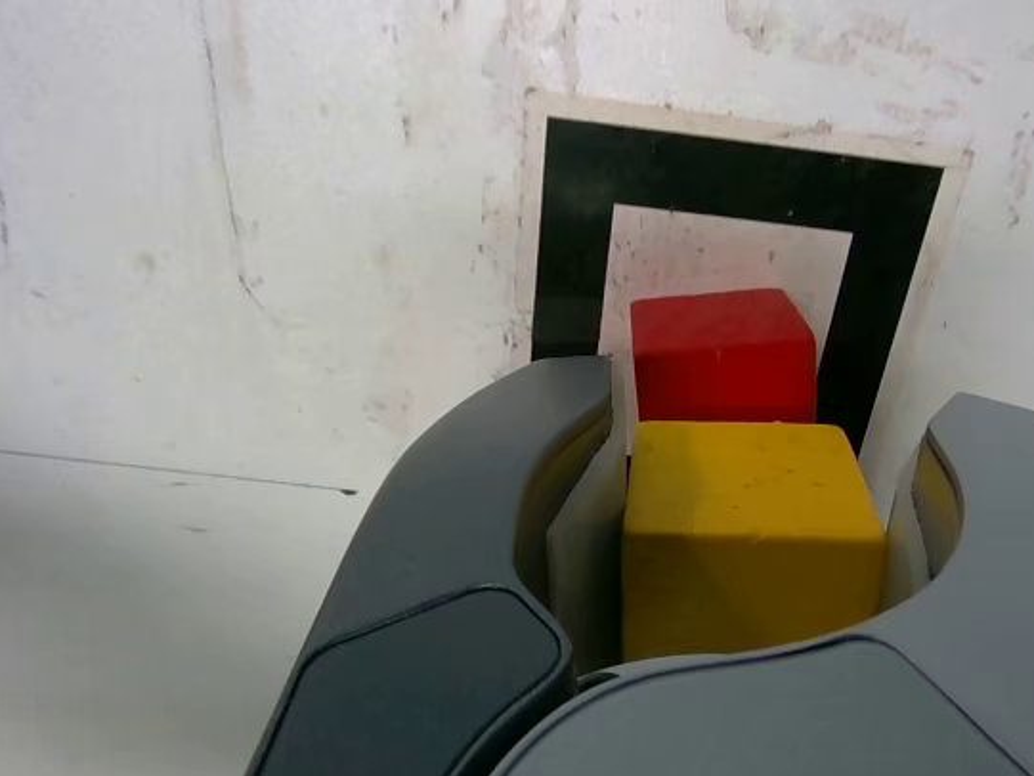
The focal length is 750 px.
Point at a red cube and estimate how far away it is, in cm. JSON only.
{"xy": [719, 356], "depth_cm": 16.1}
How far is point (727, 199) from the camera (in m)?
0.184
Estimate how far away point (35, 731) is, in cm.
27.7
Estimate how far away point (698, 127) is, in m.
0.177
